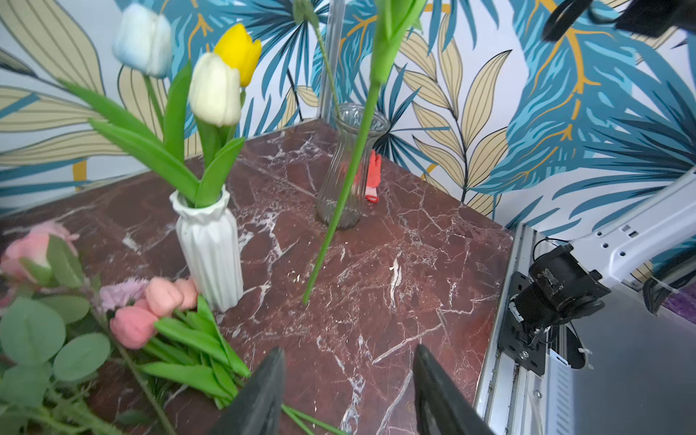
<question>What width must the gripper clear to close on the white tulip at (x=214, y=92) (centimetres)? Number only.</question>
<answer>3.6</answer>
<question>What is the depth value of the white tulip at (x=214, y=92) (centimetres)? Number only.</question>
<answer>17.3</answer>
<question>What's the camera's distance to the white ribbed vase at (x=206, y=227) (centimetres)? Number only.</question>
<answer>25.8</answer>
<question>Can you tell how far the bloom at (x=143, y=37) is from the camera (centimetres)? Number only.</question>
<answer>16.9</answer>
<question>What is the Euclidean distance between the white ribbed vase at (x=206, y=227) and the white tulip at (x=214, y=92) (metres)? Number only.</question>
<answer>0.137</answer>
